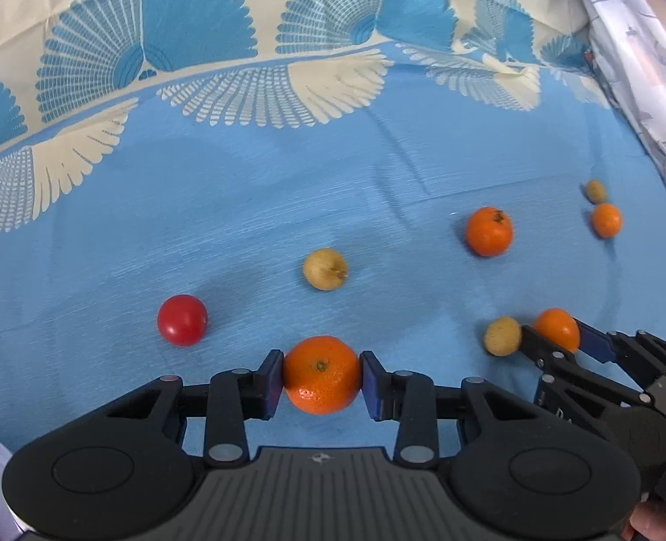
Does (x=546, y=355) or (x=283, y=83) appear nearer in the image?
(x=546, y=355)

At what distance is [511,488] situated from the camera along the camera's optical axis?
0.145 feet

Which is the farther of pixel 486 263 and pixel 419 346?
pixel 486 263

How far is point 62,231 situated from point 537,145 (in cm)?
49.6

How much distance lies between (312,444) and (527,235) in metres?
0.232

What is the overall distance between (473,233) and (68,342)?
11.81 inches

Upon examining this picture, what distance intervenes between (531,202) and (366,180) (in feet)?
0.531

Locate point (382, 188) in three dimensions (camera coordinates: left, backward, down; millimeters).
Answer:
(-39, -246, -64)

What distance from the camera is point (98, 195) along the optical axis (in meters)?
0.222

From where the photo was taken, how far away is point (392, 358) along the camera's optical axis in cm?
18.5

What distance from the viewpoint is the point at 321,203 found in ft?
0.764

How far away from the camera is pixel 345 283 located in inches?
8.10

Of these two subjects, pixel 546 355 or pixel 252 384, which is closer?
pixel 252 384

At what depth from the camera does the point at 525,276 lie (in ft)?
0.728

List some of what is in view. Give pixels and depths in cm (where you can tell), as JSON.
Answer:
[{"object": "orange mandarin", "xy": [322, 375], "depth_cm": 12.6}, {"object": "blue cloth", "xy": [244, 205], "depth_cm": 22.7}, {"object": "yellow fruit", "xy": [325, 269], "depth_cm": 19.2}, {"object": "small orange", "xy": [606, 219]}, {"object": "small brownish fruit", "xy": [595, 190], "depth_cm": 27.5}, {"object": "red tomato", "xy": [182, 320], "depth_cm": 16.6}]

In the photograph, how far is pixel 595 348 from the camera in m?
0.163

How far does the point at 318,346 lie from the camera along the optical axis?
135mm

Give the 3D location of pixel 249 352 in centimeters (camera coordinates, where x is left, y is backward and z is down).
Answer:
(4.8, -18.0, 4.7)
